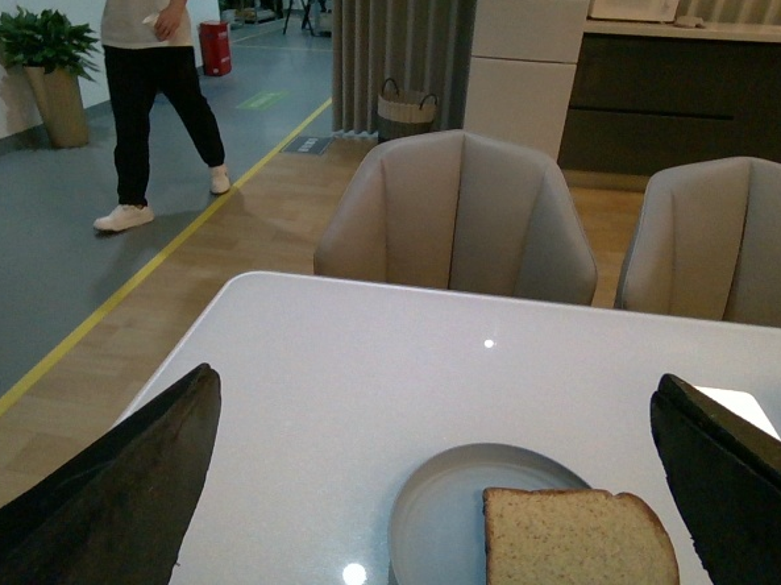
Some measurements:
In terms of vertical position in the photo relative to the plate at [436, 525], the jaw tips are further up.
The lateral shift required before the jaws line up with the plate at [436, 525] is 4cm to the right.
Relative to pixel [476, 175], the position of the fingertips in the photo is lower.
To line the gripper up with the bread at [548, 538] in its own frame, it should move 12cm to the right and 32cm down.
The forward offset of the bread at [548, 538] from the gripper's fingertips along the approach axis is 18cm.
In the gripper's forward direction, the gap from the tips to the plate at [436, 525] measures 21cm.
